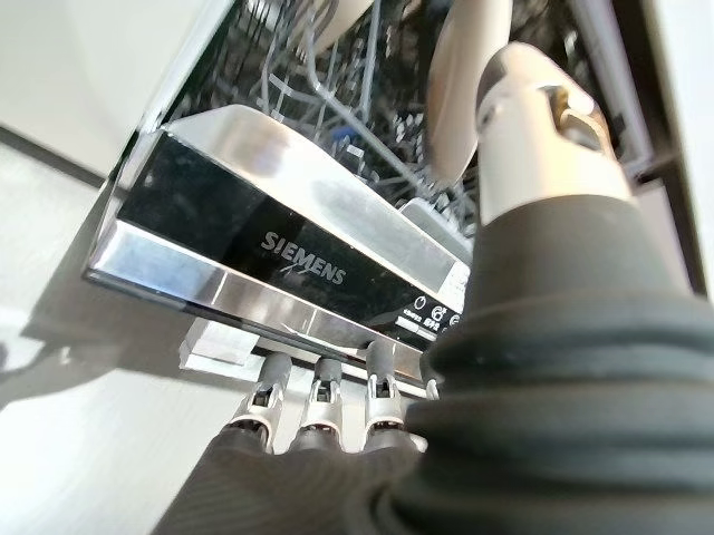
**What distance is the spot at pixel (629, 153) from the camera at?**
0.421 m

